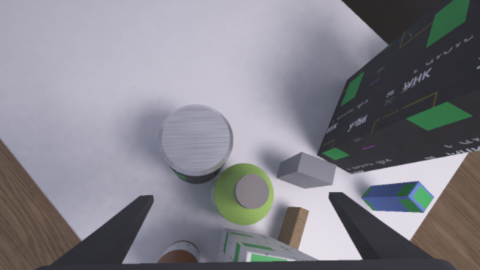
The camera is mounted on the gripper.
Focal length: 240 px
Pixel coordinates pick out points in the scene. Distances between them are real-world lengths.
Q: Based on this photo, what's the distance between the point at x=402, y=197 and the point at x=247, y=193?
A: 21 cm
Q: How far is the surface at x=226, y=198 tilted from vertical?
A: 35°
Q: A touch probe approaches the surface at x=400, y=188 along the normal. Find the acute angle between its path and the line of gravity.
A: 90°
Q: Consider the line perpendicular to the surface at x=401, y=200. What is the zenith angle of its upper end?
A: 90°
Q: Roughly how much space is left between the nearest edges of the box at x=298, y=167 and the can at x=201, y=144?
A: 8 cm
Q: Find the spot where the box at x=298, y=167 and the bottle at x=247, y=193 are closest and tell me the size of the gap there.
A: 4 cm
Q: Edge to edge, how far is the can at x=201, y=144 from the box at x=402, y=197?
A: 21 cm
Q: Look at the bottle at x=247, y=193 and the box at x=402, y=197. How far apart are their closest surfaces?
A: 16 cm
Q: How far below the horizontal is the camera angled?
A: 72°
